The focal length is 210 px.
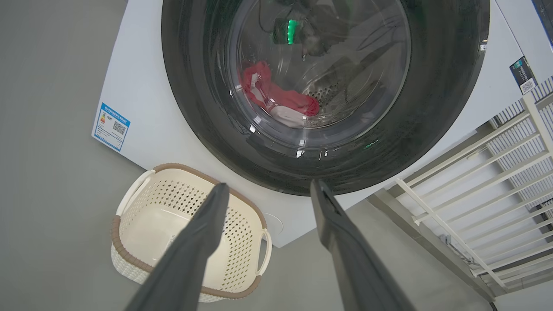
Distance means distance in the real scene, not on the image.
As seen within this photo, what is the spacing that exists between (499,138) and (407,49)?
1.537m

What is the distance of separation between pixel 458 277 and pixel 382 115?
6.030ft

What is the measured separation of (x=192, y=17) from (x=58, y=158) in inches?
16.34

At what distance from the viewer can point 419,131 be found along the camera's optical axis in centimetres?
34.5

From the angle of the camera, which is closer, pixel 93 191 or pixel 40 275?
pixel 40 275

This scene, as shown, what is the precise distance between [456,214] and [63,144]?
202.9 cm

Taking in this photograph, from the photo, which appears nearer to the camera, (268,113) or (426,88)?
(426,88)

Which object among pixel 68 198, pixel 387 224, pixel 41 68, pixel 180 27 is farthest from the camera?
pixel 387 224

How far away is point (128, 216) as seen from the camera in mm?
385

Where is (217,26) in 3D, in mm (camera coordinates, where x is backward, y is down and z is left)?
(-321, -194, 87)

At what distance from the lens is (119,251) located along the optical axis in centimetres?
29.0

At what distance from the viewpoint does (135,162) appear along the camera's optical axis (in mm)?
507

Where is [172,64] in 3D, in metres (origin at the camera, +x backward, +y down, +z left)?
(-0.336, -0.142, 0.163)

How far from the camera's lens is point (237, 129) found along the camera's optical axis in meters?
0.390

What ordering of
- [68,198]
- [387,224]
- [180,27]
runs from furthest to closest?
1. [387,224]
2. [68,198]
3. [180,27]

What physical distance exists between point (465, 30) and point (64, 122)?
2.550ft

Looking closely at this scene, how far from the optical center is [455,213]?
1.408 m

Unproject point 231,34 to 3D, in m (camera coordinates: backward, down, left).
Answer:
(-0.342, -0.194, 0.069)

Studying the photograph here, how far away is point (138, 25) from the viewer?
33.4cm

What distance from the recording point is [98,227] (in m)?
0.403

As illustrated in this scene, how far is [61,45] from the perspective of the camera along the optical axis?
1.997 feet

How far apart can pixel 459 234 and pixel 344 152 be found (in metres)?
1.684

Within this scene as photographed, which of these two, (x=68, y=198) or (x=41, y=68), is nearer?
(x=68, y=198)
